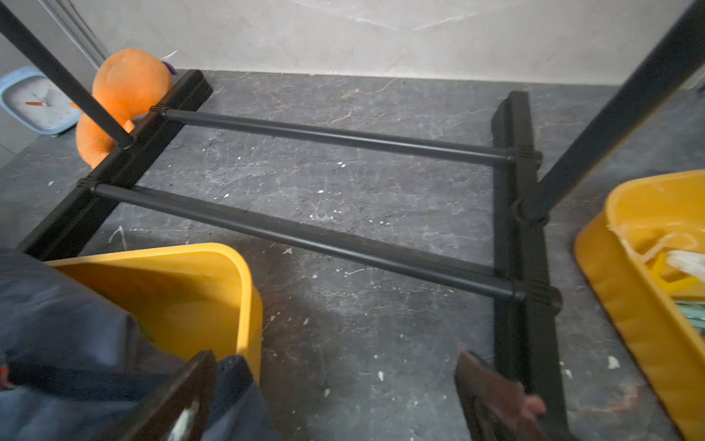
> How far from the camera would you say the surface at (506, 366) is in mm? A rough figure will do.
205 mm
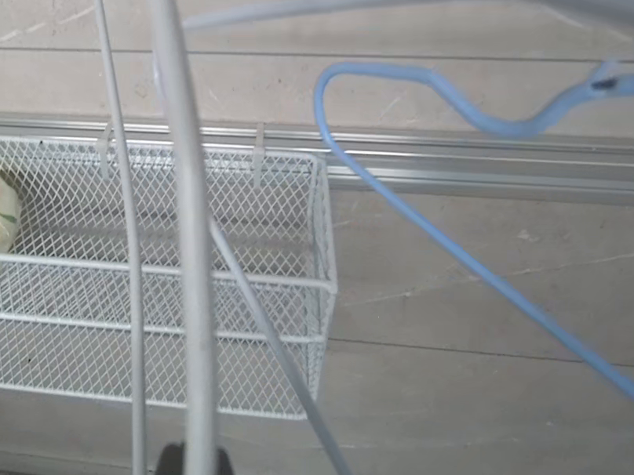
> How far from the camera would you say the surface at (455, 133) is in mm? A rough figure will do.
377 mm
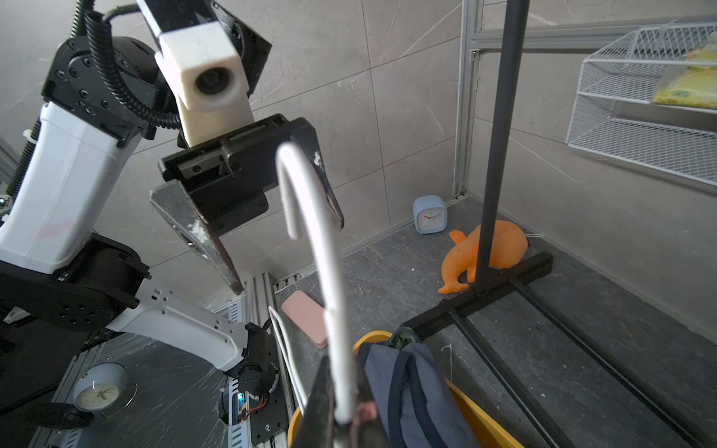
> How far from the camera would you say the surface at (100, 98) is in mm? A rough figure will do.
204 mm
